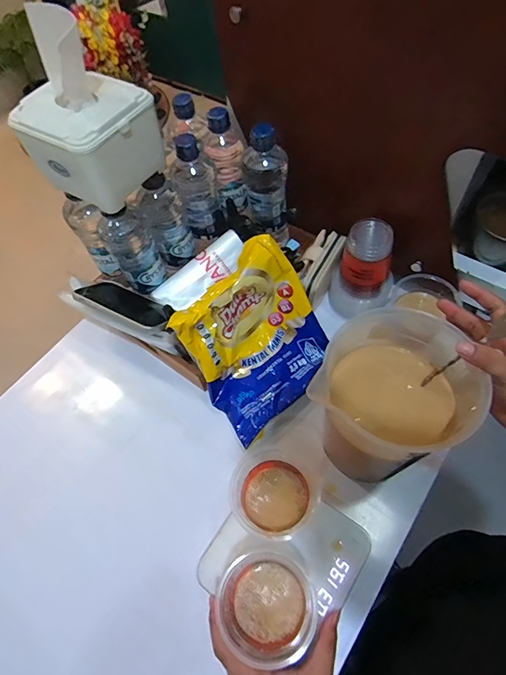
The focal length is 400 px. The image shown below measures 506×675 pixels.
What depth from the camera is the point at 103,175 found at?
439 mm

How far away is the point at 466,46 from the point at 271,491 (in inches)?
19.99

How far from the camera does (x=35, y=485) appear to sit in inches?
22.87

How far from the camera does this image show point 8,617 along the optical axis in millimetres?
490

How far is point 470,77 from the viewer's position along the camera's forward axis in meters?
0.432

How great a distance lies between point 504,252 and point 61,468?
0.706 m

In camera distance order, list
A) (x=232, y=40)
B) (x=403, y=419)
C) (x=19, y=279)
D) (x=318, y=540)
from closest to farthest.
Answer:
(x=403, y=419)
(x=318, y=540)
(x=232, y=40)
(x=19, y=279)

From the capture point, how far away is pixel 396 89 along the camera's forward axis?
19.94 inches

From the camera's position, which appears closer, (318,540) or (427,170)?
(318,540)

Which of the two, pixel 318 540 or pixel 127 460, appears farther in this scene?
pixel 127 460

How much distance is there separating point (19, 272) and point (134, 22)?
5.022 feet

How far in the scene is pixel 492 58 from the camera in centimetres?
39.7

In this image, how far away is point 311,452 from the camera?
0.556 m

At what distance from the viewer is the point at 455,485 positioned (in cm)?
139.3

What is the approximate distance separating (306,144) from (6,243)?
1.765 metres

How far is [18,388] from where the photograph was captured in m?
0.657

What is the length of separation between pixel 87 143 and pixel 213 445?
402 mm

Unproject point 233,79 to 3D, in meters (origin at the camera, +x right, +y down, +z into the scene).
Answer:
(-0.028, -0.369, 0.579)

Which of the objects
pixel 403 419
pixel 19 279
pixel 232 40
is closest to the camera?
pixel 403 419

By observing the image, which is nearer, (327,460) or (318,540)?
(318,540)

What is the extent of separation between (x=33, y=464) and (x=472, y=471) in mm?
1344

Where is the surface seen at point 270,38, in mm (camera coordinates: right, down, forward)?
(23, -385, 519)

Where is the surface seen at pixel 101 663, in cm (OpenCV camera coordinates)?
(-17.9, 38.5, 47.7)
